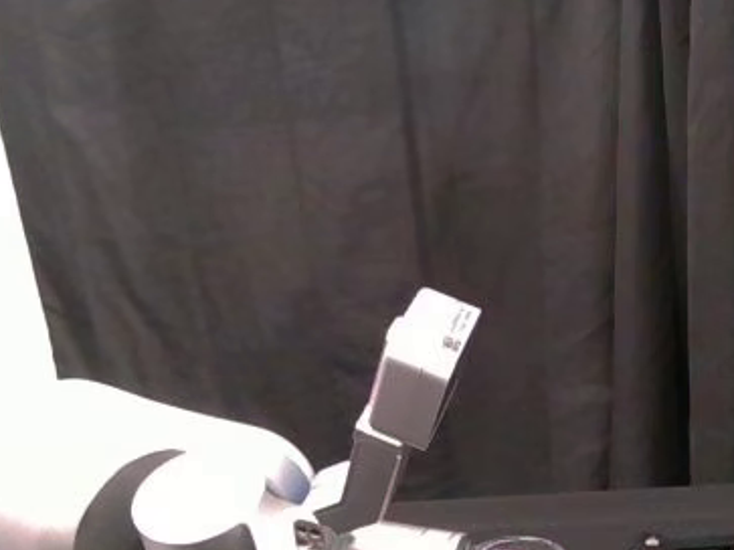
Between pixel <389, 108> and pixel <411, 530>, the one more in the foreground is pixel <411, 530>.
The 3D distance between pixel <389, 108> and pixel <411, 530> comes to 87.4 cm.
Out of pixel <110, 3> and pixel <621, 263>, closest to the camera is pixel <621, 263>.
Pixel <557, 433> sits 114.7 cm from the camera.
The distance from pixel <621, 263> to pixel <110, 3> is 82.7 cm.
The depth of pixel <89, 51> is 125.1 cm.
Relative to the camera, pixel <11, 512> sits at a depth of 39.2 cm.
